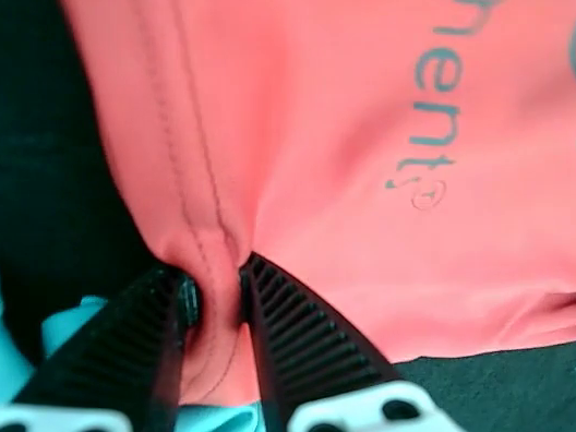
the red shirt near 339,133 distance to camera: 14.7 cm
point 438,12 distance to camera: 13.9 cm
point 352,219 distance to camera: 15.9 cm
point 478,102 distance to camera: 15.3 cm
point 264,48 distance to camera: 13.2 cm
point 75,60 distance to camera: 13.1 cm
